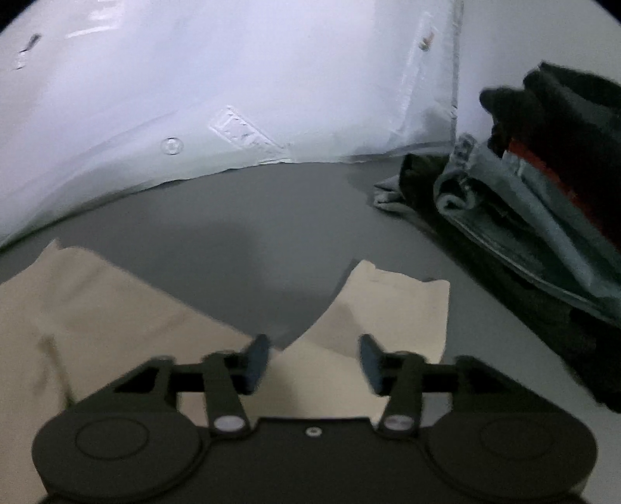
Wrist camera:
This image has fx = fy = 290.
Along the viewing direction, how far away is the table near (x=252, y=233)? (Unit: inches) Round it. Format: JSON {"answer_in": 11}
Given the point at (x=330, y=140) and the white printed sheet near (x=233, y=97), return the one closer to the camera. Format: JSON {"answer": "white printed sheet near (x=233, y=97)"}
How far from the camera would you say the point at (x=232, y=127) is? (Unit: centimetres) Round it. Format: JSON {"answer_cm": 37}
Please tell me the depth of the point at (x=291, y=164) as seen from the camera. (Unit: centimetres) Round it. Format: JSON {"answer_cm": 40}
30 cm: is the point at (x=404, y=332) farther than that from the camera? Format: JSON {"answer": false}
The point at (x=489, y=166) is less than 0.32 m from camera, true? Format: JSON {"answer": true}
